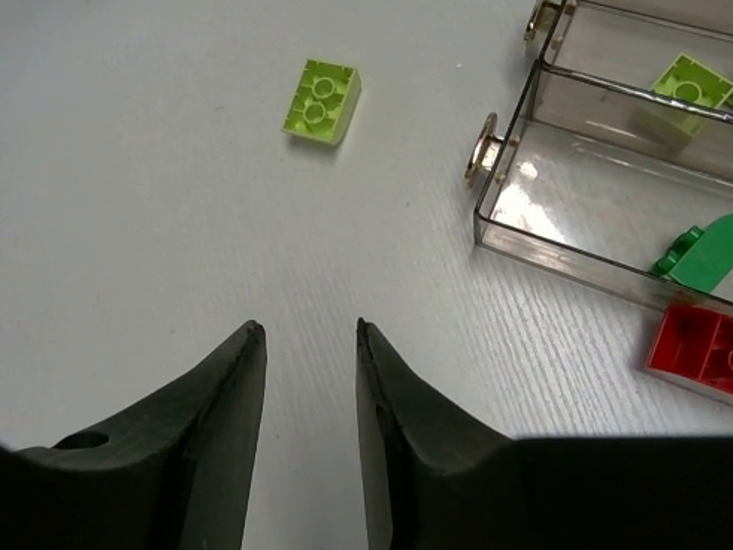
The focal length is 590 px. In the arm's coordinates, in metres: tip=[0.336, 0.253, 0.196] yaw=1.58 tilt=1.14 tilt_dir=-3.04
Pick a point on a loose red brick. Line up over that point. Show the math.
Loose red brick: at (730, 359)
Going straight down, the gripper lands at: (386, 377)
Offset right in the picture ≈ 0.155 m
Offset up in the picture ≈ 0.005 m
Picture right, in the arm's axes = (cos(yaw), sin(yaw)) = (cos(1.58), sin(1.58)) = (-0.009, 1.000)
Picture up, in the arm's axes = (-sin(yaw), cos(yaw)) = (-1.000, -0.009)
Move = offset right × picture right + offset up × picture up = 0.155 × (-0.009, 1.000) + 0.005 × (-1.000, -0.009) = (-0.006, 0.155) m
Goal = tip + move = (0.336, 0.253) + (-0.006, 0.155) = (0.330, 0.408) m
Length of the move = √((-0.006)² + 0.155²) = 0.155 m
Lined up before moving (within 0.02 m)? 0.155 ≥ 0.02, so no
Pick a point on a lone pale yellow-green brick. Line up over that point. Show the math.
Lone pale yellow-green brick: at (324, 100)
Going straight down, the gripper lands at: (386, 377)
Offset right in the picture ≈ -0.032 m
Offset up in the picture ≈ 0.157 m
Picture right, in the arm's axes = (cos(yaw), sin(yaw)) = (cos(1.58), sin(1.58)) = (-0.009, 1.000)
Picture up, in the arm's axes = (-sin(yaw), cos(yaw)) = (-1.000, -0.009)
Move = offset right × picture right + offset up × picture up = -0.032 × (-0.009, 1.000) + 0.157 × (-1.000, -0.009) = (-0.157, -0.033) m
Goal = tip + move = (0.336, 0.253) + (-0.157, -0.033) = (0.179, 0.220) m
Length of the move = √((-0.157)² + (-0.033)²) = 0.160 m
Lined up before moving (within 0.02 m)? 0.160 ≥ 0.02, so no
